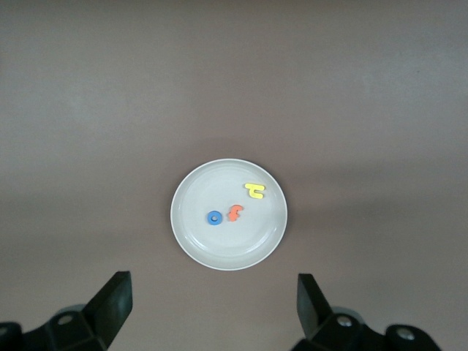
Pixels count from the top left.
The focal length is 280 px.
(1) Find the true width of the plate. Report lengths in mm.
Solution: 198 millimeters.
